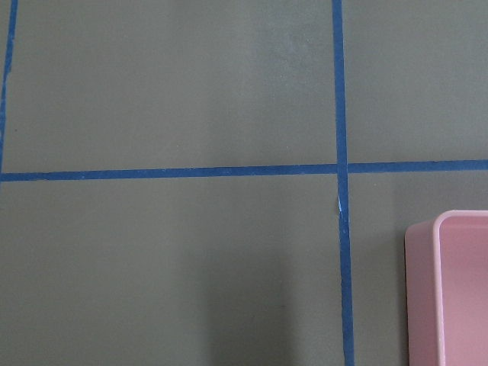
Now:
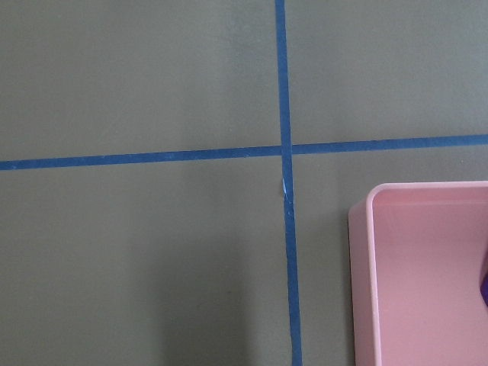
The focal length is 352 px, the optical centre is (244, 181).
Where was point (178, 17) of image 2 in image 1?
[238, 38]
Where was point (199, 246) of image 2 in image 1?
[254, 260]
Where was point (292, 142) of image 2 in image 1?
[348, 161]
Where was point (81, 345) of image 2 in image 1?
[139, 349]
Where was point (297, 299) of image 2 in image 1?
[351, 317]
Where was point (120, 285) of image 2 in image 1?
[177, 294]
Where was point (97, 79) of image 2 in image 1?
[160, 97]
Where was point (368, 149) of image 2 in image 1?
[427, 170]
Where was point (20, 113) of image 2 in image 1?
[89, 127]
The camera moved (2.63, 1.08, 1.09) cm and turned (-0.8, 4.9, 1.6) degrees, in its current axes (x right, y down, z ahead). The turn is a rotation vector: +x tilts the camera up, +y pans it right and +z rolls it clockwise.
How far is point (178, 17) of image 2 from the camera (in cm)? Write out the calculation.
In image 1: (238, 38)
Lens distortion: small
With the camera's turn undone = (238, 38) rotated by (0.8, -4.9, -1.6) degrees = (204, 32)
Shift in x = 204 − 178 = 26 px
Pixels from centre = 204 − 244 = -40 px
Depth = (focal length × move right − pixels from centre × move ahead) ÷ shift = (352 × 2.63 − (-40) × 1.09) ÷ 26 = (925.76 − (-43.6)) ÷ 26 = 969.36 ÷ 26 = 37.3 cm
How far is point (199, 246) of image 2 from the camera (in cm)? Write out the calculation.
In image 1: (254, 260)
Lens distortion: small
With the camera's turn undone = (254, 260) rotated by (0.8, -4.9, -1.6) degrees = (226, 255)
Shift in x = 226 − 199 = 27 px
Pixels from centre = 226 − 244 = -18 px
Depth = (focal length × move right − pixels from centre × move ahead) ÷ shift = (352 × 2.63 − (-18) × 1.09) ÷ 27 = (925.76 − (-19.62)) ÷ 27 = 945.38 ÷ 27 = 35.0 cm
